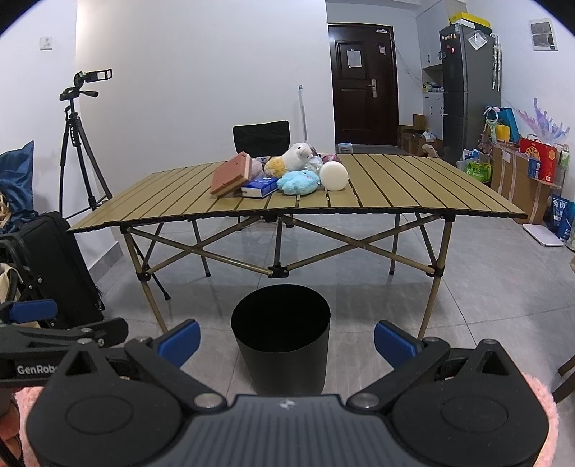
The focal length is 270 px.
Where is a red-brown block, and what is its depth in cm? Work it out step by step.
Position in the image: (230, 174)
Edges: (209, 189), (252, 162)
Apparent size = sqrt((252 - 209)^2 + (189 - 162)^2) = 51 px
Real size ≈ 11.3 cm
Distance = focal length * real size / apparent size = 270 * 11.3 / 51 = 59.8 cm
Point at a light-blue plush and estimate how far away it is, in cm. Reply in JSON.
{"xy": [299, 182], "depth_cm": 52.5}
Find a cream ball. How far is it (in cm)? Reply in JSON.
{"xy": [334, 175], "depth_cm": 53.6}
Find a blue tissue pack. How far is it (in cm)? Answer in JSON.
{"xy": [259, 186], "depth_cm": 54.1}
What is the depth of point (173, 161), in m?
2.15
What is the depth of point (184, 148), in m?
2.09
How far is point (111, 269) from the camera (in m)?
1.34
